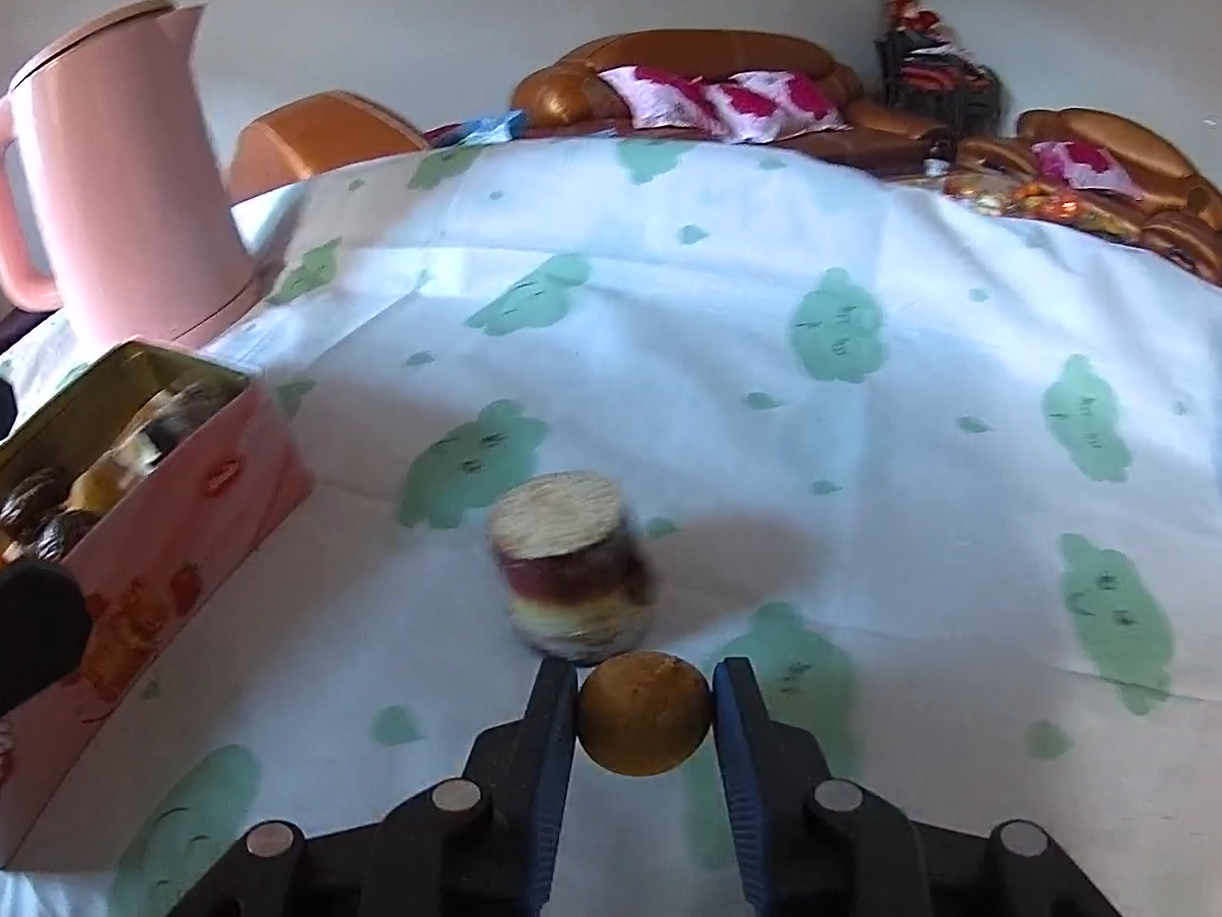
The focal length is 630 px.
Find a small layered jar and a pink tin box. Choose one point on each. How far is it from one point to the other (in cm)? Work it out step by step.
Small layered jar: pixel (572, 574), depth ≈ 13.6 cm
Pink tin box: pixel (156, 528), depth ≈ 14.5 cm
Gap across the image ≈ 12.9 cm
Depth gap = 14.5 − 13.6 = 0.9 cm
Distance = √(gap across the image² + depth gap²) = √(12.9² + 0.9²) = 12.9 cm
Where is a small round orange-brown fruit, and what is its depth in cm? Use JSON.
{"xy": [646, 713], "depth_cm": 11.0}
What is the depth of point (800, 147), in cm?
211.6
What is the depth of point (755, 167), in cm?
27.7
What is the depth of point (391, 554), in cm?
17.9
